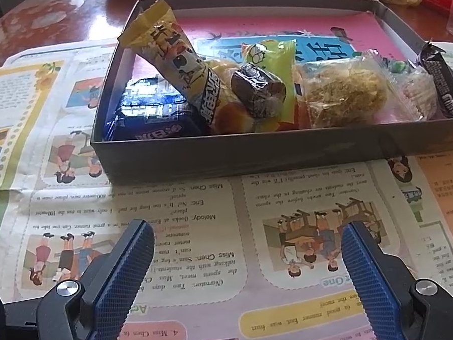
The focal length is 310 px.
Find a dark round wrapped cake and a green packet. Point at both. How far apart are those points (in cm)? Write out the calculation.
Dark round wrapped cake: at (257, 90), depth ≈ 18.1 cm
Green packet: at (275, 55), depth ≈ 22.3 cm
Difference across the image ≈ 3.7 cm
Depth difference = 22.3 - 18.1 = 4.2 cm
Distance = √(difference across the image² + depth difference²) = √(3.7² + 4.2²) = 5.6 cm
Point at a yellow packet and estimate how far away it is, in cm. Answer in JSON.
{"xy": [176, 60], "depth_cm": 17.8}
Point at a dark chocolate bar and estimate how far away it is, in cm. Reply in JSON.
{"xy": [443, 85], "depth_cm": 21.3}
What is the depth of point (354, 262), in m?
0.095
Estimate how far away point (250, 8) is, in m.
0.344
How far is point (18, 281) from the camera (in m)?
0.135
